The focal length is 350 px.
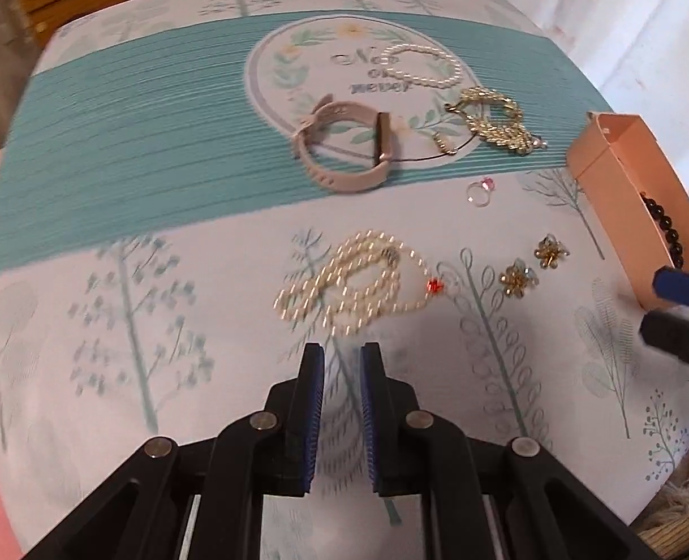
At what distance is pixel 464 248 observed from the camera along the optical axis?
0.200 metres

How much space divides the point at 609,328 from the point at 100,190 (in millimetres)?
363

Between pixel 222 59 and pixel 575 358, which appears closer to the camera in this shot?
pixel 575 358

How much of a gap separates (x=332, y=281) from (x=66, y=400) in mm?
165

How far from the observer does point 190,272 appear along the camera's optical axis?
17.1cm

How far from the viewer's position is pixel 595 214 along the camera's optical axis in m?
0.233

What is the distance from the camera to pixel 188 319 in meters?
0.163

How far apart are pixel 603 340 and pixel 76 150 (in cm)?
40.4

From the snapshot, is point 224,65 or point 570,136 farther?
point 570,136

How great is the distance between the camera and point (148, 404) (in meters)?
0.145

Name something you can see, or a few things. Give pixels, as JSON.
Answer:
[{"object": "pearl necklace", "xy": [353, 282]}]

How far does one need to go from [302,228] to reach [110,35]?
0.319 meters

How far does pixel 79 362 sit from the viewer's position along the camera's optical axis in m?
0.144

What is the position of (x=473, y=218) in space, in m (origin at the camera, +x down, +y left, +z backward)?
(-0.039, -0.083, -0.209)

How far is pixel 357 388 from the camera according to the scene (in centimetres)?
16.4

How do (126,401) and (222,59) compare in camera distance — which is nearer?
(126,401)

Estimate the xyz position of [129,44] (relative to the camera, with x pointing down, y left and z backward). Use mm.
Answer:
(-224, 209, -230)

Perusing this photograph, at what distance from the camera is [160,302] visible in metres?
0.163
